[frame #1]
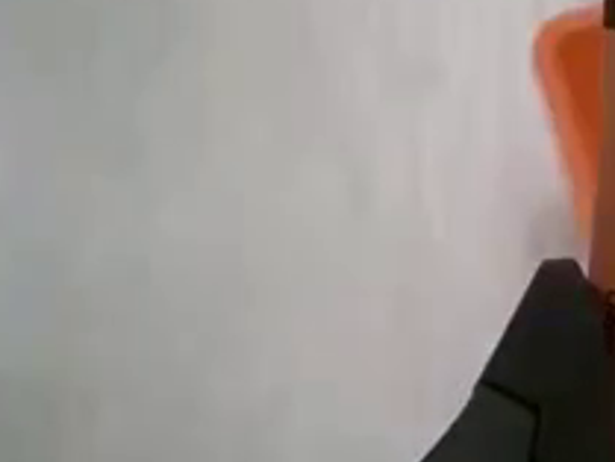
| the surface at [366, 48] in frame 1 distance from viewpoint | 25 centimetres |
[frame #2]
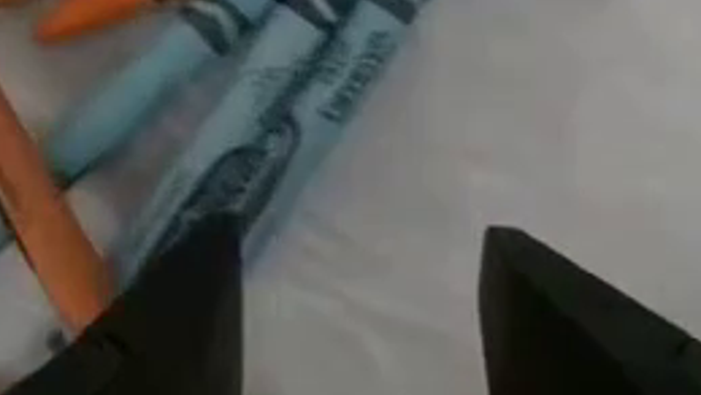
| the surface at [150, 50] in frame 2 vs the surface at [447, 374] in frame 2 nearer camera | the surface at [150, 50] in frame 2 |
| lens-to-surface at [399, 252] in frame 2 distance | 14 centimetres |
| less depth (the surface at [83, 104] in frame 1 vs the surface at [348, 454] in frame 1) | the surface at [348, 454] in frame 1 |
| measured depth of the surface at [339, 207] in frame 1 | 24 centimetres |
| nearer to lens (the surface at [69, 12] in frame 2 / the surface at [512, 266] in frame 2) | the surface at [512, 266] in frame 2 |
